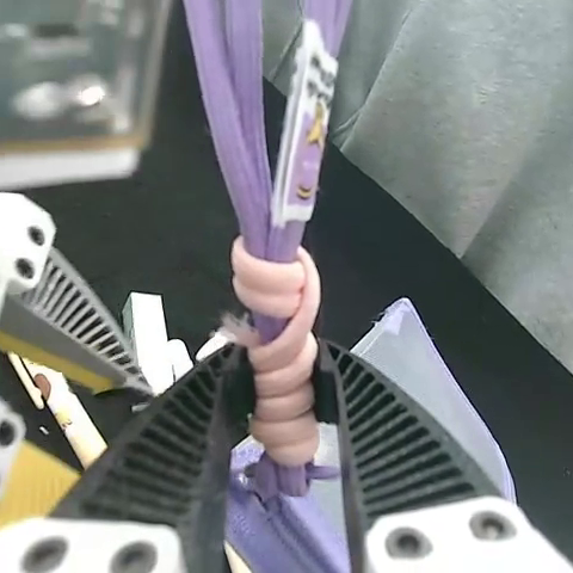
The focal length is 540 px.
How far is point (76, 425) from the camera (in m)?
0.23
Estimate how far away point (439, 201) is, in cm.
55.3
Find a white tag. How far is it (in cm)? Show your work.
Location: (312, 90)
Endpoints: (289, 221), (321, 34)
Size in pixels = √((321 − 289)² + (221 − 34)²) = 190 px
Actual size ≈ 3.4 cm
Depth = focal length × actual size ÷ size in pixels = 540 × 3.4 ÷ 190 = 9.7 cm
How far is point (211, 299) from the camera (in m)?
0.33
